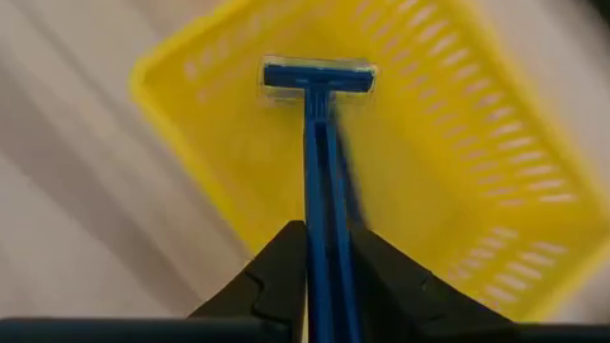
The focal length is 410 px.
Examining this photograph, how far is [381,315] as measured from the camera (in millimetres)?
72

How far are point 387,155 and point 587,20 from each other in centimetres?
13.7

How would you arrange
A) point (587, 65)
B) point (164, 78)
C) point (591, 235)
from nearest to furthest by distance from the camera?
point (164, 78) < point (591, 235) < point (587, 65)

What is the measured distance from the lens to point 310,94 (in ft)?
0.48

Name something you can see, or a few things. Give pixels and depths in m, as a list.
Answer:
- blue razor [321, 177]: 0.113 m

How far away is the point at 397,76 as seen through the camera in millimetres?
191

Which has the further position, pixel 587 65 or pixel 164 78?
pixel 587 65

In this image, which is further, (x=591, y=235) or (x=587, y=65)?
(x=587, y=65)

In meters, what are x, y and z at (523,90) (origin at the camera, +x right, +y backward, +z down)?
(0.080, -0.154, -0.030)

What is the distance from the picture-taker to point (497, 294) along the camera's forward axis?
169 millimetres

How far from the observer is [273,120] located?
0.19 metres

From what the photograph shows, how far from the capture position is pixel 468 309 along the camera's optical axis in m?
0.06

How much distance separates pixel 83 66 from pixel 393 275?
16.6 centimetres

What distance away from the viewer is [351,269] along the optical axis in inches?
3.44

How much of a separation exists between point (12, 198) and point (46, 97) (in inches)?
1.78

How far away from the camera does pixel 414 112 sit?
0.20 m

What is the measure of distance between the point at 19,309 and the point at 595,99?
0.29 meters

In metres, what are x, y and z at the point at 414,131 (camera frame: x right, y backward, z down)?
(0.052, -0.200, -0.019)
